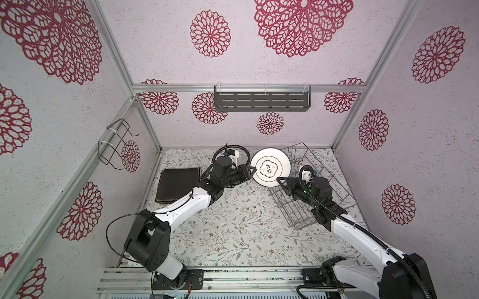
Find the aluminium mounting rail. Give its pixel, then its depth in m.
(230, 280), 0.772 m
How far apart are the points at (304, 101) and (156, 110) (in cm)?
81.1
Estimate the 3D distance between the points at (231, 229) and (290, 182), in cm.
37.5
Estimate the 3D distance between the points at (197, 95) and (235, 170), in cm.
51.1
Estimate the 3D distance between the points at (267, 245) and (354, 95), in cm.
90.7
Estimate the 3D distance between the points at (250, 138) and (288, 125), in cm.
25.4
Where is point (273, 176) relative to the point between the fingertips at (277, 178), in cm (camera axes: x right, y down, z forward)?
-1.8, -1.2, 0.4
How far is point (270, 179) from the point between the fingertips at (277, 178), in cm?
3.0
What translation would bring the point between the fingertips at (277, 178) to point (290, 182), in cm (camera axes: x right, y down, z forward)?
3.8, 1.1, -6.2
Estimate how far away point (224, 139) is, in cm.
123.2
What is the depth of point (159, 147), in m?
1.246
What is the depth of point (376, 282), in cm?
48.4
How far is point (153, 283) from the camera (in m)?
0.745
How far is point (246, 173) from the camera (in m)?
0.746
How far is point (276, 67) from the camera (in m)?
0.882
